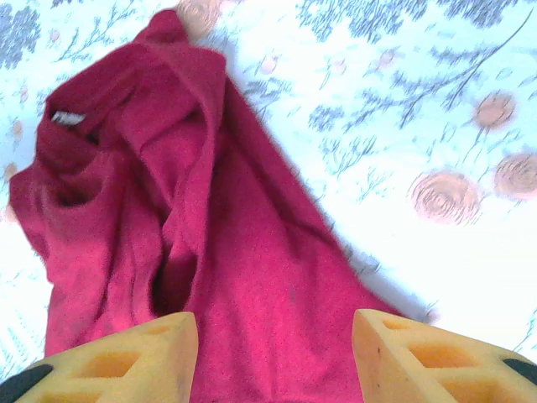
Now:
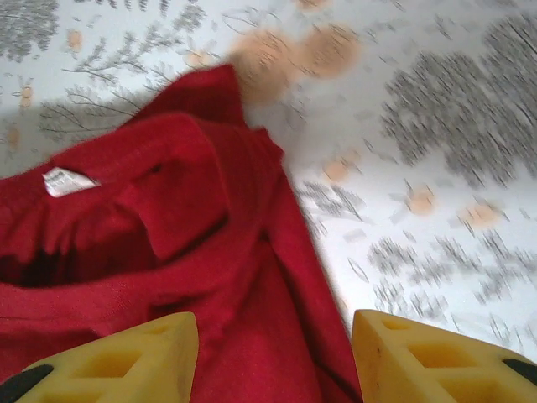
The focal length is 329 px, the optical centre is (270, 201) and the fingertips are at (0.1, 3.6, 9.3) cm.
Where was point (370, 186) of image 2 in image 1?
[298, 68]
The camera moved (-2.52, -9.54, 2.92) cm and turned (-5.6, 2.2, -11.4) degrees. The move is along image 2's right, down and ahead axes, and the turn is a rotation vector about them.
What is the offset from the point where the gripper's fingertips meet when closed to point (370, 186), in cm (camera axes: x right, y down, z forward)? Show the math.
Match in image 1: (298, 68)
Lens distortion: small
Corrected for the turn = (298, 68) rotated by (5.6, -2.2, 11.4) degrees = (316, 37)
Shift in y = 37 - 186 = -149 px
Pixels from centre = 37 - 201 = -164 px
Depth = (focal length · move down - pixels from centre · move ahead) / shift = (329 · (-9.54) - (-164) · 2.92) / (-149) = (-3138.66 - (-478.88)) / (-149) = -2659.78 / (-149) = 17.9 cm
Right of the camera = (x - centre x) · depth / focal length = (370 - 270) · 17.9 / 329 = 5.4 cm
Down from the camera = (y - centre y) · depth / focal length = (186 - 201) · 17.9 / 329 = -0.8 cm
From the fingertips = (right, down, depth) - fingertips = (5.4, -0.8, 17.9) - (0.1, 3.6, 9.3) = (5.3, -4.4, 8.6) cm
Is that point where the fingertips would close? no
